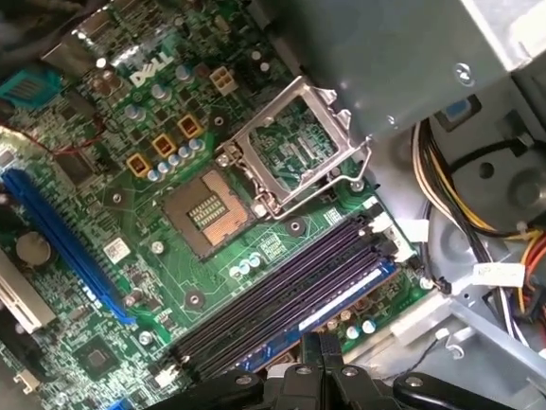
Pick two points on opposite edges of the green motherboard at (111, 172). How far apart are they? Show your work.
True span: about 15.7 cm
Opposite edges: (44, 104), (235, 296)
Span in the image = sqrt((235 - 44)^2 + (296 - 104)^2) = 271 px
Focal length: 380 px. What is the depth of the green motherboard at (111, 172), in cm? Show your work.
Distance from the camera = focal length * true span / span in the image = 380 * 15.7 / 271 = 22.0 cm
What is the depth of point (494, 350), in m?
0.237
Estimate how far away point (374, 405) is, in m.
0.093
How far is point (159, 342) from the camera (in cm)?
22.9
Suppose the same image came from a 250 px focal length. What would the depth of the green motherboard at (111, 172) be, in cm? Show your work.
Distance from the camera = focal length * true span / span in the image = 250 * 15.7 / 271 = 14.5 cm
